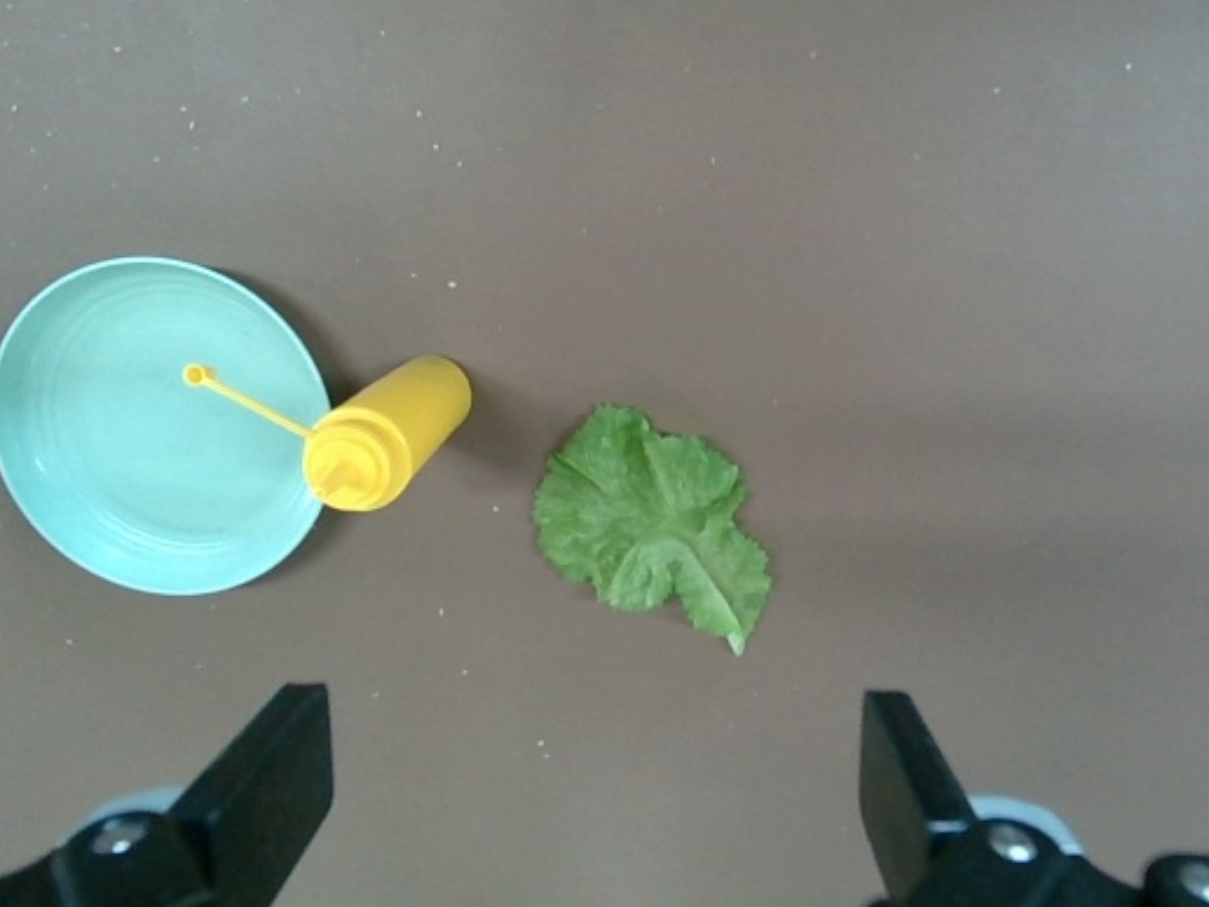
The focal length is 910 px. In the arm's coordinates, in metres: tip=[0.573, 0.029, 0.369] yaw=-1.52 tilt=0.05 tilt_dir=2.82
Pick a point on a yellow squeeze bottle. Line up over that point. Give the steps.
Yellow squeeze bottle: at (369, 446)
Spot straight below the gripper: (651, 381)
Error right in the picture: about -0.116 m
Error up in the picture: about -0.003 m
Picture right, in the arm's axes = (cos(yaw), sin(yaw)) = (cos(-1.52), sin(-1.52)) = (0.051, -0.999)
Picture up, in the arm's axes = (-sin(yaw), cos(yaw)) = (0.999, 0.051)
Move = error right * picture right + error up * picture up = -0.116 * (0.051, -0.999) + (-0.003) * (0.999, 0.051) = (-0.009, 0.116) m
Goal = tip + move = (0.573, 0.029) + (-0.009, 0.116) = (0.564, 0.145) m
Length of the move = sqrt((-0.009)^2 + 0.116^2) = 0.116 m
Lined up already (within 0.02 m)? 0.116 >= 0.02, so no
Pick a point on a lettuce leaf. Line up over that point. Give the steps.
Lettuce leaf: at (636, 505)
Spot straight below the gripper: (651, 381)
Error right in the picture: about -0.009 m
Error up in the picture: about -0.073 m
Picture right, in the arm's axes = (cos(yaw), sin(yaw)) = (cos(-1.52), sin(-1.52)) = (0.051, -0.999)
Picture up, in the arm's axes = (-sin(yaw), cos(yaw)) = (0.999, 0.051)
Move = error right * picture right + error up * picture up = -0.009 * (0.051, -0.999) + (-0.073) * (0.999, 0.051) = (-0.073, 0.005) m
Goal = tip + move = (0.573, 0.029) + (-0.073, 0.005) = (0.500, 0.034) m
Length of the move = sqrt((-0.073)^2 + 0.005^2) = 0.073 m
Lined up already (within 0.02 m)? 0.073 >= 0.02, so no
